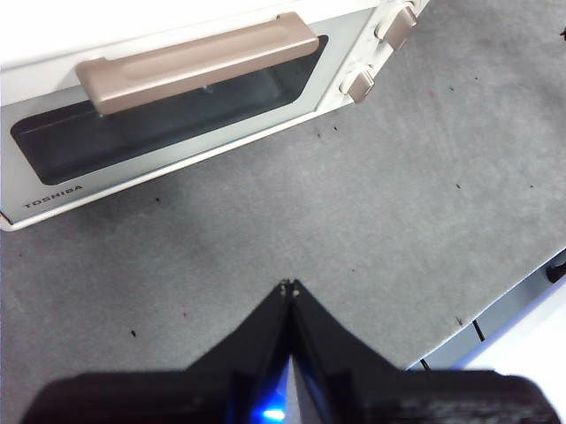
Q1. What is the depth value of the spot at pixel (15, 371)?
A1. The depth is 305 mm.

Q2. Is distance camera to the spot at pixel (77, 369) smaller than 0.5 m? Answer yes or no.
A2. yes

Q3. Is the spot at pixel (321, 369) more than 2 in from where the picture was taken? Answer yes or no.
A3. yes

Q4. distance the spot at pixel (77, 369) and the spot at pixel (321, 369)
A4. About 309 mm.

